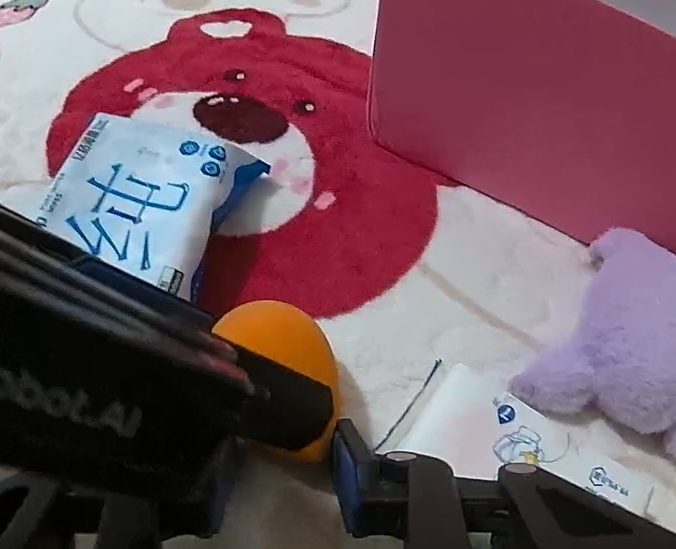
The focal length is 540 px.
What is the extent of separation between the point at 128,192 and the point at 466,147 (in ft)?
0.48

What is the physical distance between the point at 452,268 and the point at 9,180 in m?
0.20

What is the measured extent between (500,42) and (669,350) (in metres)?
0.13

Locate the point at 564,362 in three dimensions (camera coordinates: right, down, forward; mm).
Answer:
(79, 29, 175)

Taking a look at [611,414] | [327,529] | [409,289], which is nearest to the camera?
[327,529]

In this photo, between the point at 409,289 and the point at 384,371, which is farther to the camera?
the point at 409,289

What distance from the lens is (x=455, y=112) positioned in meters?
0.23

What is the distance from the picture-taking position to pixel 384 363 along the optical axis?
0.18m

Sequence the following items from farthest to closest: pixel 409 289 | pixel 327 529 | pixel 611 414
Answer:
1. pixel 409 289
2. pixel 611 414
3. pixel 327 529

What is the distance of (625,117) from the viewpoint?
7.27 inches

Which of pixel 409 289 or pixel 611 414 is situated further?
pixel 409 289

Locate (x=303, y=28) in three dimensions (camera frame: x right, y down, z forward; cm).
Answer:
(-2.0, -16.9, 34.6)

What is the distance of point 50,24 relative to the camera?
352mm

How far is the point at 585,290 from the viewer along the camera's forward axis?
218 mm

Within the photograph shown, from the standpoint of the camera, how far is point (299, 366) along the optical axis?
0.14 meters

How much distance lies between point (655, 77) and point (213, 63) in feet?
0.79

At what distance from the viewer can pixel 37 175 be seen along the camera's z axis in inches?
8.85

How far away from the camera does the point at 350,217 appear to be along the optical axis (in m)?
0.23

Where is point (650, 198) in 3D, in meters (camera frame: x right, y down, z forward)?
(0.132, -0.034, 0.201)

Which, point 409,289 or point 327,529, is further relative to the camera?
point 409,289

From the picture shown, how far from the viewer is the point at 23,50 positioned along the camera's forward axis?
1.049 feet

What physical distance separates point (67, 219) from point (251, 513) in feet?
0.40

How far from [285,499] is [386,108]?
179 mm
